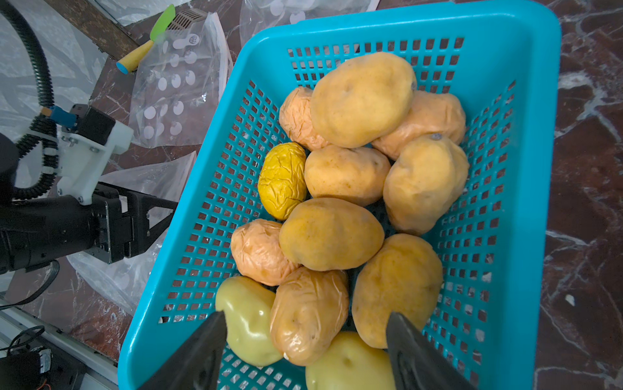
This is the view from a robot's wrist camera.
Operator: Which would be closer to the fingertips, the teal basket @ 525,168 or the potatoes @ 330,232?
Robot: Between the teal basket @ 525,168 and the potatoes @ 330,232, the end effector is closest to the potatoes.
